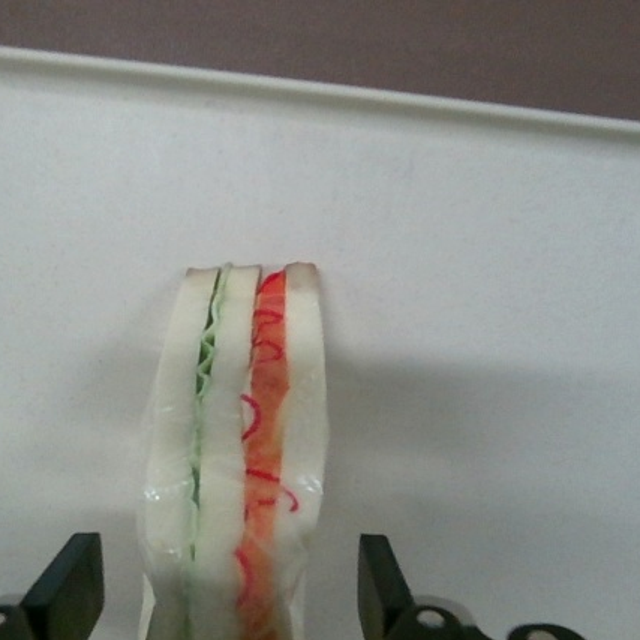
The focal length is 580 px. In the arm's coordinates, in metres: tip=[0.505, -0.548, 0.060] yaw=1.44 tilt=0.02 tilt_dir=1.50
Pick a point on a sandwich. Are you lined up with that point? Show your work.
Sandwich: at (236, 496)
Spot straight below the gripper: (233, 553)
Error right in the picture ~ 0.001 m
Error up in the picture ~ 0.023 m
Picture right, in the arm's axes = (cos(yaw), sin(yaw)) = (cos(1.44), sin(1.44)) = (0.130, 0.991)
Picture up, in the arm's axes = (-sin(yaw), cos(yaw)) = (-0.991, 0.130)
Move = error right * picture right + error up * picture up = 0.001 * (0.130, 0.991) + 0.023 * (-0.991, 0.130) = (-0.023, 0.004) m
New position = tip + move = (0.505, -0.548) + (-0.023, 0.004) = (0.482, -0.544) m
Length of the move = sqrt((-0.023)**2 + 0.004**2) = 0.023 m
Lined up (within 0.02 m)? 0.023 >= 0.02, so no
